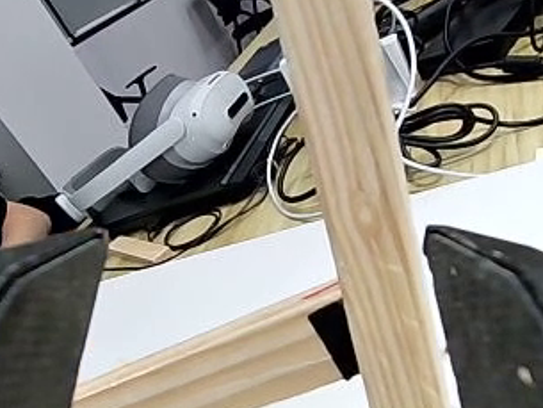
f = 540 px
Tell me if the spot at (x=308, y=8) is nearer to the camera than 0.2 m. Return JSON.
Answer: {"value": true}
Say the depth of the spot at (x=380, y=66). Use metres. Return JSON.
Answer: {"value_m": 0.103}
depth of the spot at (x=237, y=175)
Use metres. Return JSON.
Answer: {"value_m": 0.600}
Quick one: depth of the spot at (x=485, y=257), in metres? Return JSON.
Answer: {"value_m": 0.083}
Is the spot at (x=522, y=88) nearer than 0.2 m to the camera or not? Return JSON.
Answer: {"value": false}
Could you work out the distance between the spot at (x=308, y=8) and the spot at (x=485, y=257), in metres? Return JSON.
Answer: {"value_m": 0.054}
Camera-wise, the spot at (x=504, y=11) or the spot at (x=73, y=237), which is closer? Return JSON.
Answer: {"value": "spot at (x=73, y=237)"}
